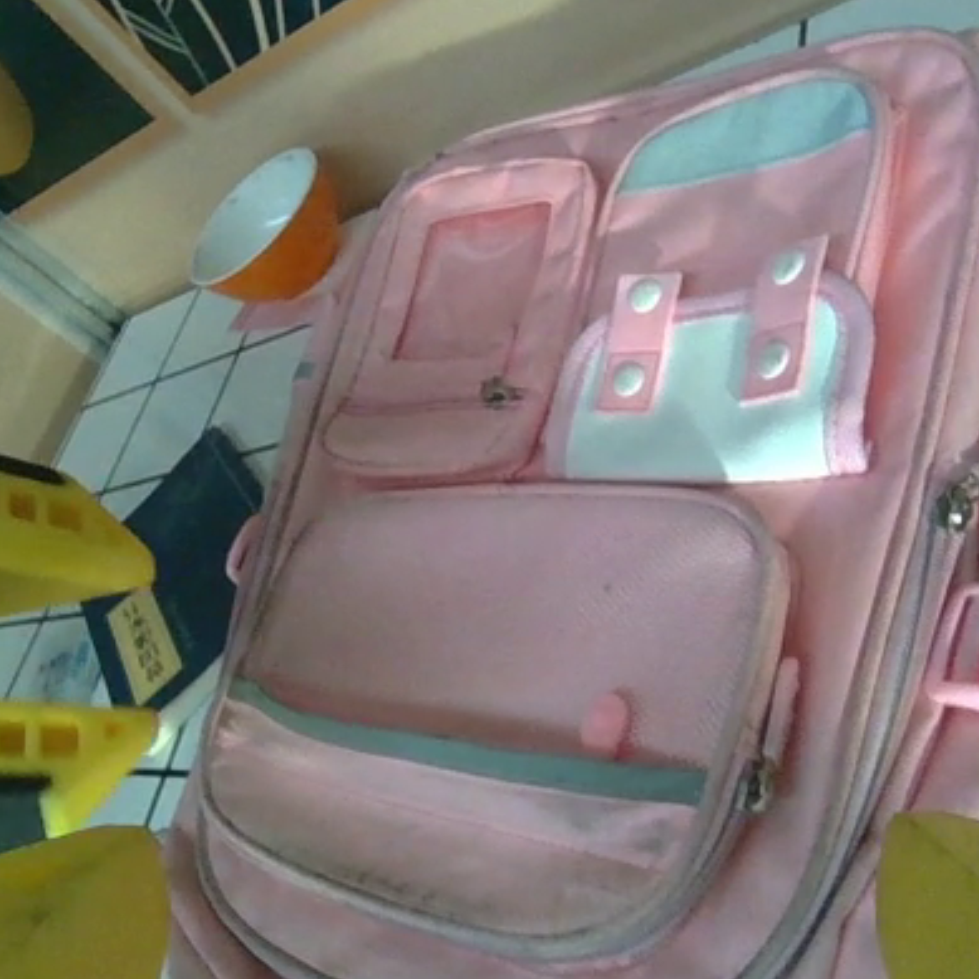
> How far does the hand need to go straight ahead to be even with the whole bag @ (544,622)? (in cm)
20.0
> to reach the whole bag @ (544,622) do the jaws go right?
Yep
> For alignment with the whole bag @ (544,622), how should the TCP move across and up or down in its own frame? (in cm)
1.4 to the right, 10.3 down
